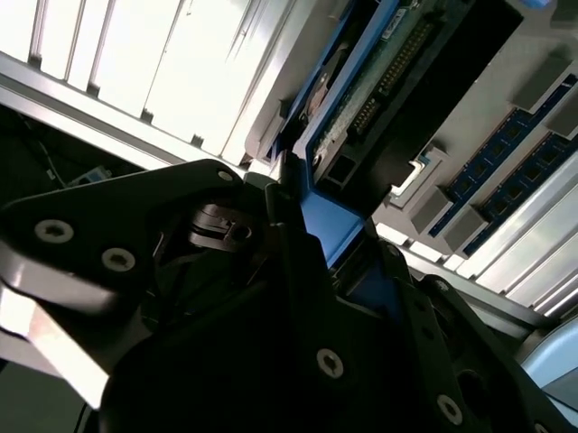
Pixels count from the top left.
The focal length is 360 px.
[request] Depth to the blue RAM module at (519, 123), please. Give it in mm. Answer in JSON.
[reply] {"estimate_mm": 238}
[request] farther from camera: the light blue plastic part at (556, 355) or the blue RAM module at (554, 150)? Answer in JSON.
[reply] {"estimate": "light blue plastic part"}
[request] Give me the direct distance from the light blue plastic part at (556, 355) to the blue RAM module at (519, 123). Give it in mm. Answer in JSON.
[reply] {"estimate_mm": 244}
